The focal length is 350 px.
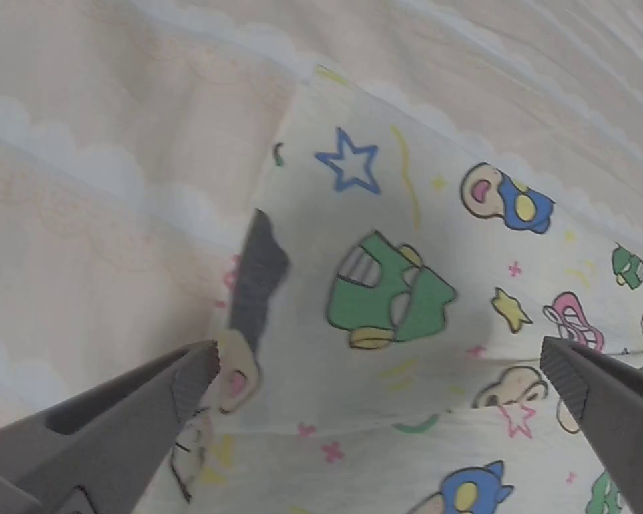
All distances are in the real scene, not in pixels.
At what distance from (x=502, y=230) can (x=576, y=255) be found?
0.060m

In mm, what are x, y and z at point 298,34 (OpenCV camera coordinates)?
(-13, -99, 136)

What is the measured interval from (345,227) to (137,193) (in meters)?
0.076

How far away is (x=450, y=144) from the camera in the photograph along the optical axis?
15.0 cm

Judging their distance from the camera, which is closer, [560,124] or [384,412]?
[384,412]

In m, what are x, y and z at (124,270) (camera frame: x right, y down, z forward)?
(-0.067, 0.007, 0.114)

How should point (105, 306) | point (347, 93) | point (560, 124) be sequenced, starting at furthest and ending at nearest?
point (560, 124), point (347, 93), point (105, 306)

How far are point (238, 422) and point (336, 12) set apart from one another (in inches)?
6.93

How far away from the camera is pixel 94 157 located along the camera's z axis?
11.1cm

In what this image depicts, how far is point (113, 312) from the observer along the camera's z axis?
0.112m

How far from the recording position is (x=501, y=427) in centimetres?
13.6

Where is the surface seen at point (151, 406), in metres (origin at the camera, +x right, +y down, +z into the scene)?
(-0.037, 0.034, 0.073)

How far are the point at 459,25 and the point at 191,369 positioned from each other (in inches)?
8.37

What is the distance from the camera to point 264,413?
0.108 m

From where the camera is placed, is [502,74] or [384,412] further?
[502,74]

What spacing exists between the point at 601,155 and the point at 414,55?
0.164 metres

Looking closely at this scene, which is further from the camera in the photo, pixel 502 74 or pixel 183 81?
pixel 502 74

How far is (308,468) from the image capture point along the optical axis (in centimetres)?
11.0

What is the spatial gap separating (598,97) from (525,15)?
9.2 cm

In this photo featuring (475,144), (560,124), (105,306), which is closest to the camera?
(105,306)

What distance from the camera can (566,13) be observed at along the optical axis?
0.201m

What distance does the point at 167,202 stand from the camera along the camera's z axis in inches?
4.67

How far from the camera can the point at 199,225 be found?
122mm
